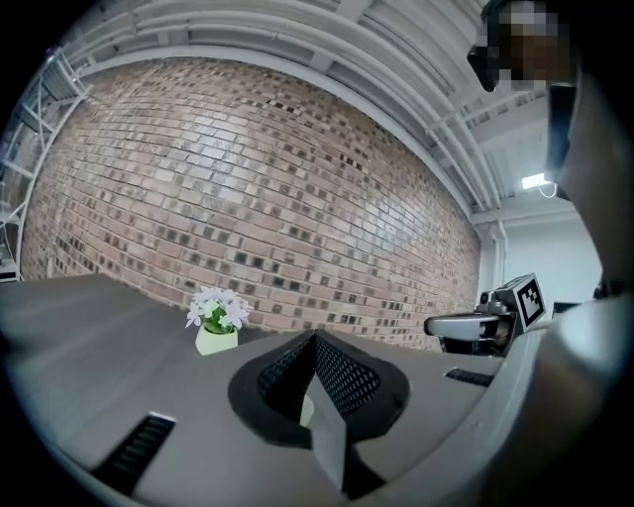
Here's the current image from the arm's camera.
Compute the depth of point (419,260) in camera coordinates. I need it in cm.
approximately 104.0 cm
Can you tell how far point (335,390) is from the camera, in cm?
approximately 6.5 cm
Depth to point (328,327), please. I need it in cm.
approximately 73.4 cm
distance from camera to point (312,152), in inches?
approximately 28.7 in
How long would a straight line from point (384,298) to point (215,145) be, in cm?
approximately 127.5 cm
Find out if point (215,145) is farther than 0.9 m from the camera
no
